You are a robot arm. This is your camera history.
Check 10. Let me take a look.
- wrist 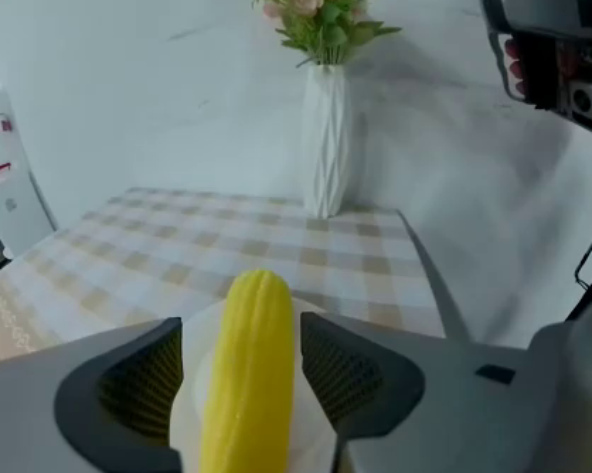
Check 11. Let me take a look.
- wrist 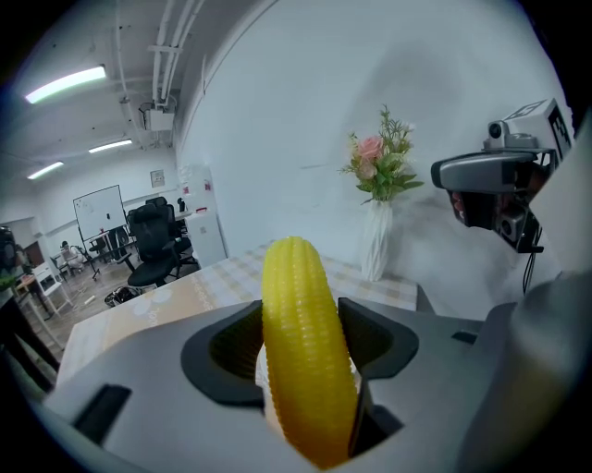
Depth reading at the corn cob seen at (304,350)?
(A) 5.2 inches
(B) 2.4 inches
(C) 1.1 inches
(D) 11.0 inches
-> (B) 2.4 inches
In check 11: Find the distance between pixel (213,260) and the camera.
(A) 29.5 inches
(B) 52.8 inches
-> (B) 52.8 inches
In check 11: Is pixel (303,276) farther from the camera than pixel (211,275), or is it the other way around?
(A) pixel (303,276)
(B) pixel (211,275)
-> (B) pixel (211,275)
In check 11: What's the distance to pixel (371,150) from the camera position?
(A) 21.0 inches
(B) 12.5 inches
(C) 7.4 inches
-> (C) 7.4 inches
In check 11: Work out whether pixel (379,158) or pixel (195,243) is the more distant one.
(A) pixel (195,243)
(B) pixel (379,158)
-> (A) pixel (195,243)
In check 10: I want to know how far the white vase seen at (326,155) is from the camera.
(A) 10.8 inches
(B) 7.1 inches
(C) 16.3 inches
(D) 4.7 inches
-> (A) 10.8 inches
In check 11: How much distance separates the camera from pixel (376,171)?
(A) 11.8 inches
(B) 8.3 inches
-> (B) 8.3 inches
